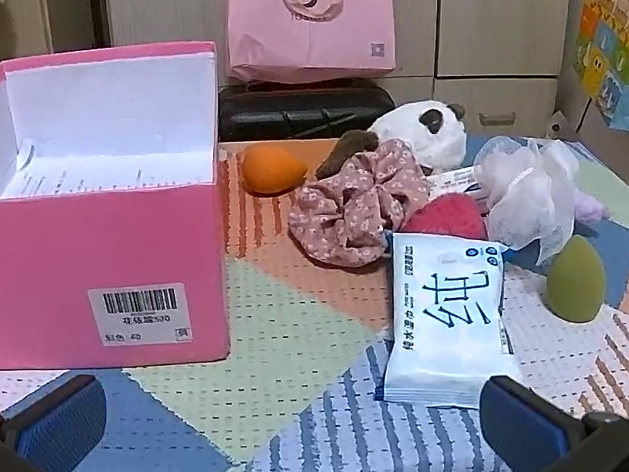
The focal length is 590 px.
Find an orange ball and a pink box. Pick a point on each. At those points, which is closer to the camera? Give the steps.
Orange ball: at (269, 168), depth: about 48.0 cm
Pink box: at (46, 225), depth: about 26.8 cm
Depths: 26.8 < 48.0
Answer: pink box
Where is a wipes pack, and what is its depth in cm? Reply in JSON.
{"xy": [451, 346], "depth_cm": 30.0}
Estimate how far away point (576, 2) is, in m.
1.192
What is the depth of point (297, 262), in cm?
41.9
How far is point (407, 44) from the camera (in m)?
1.219
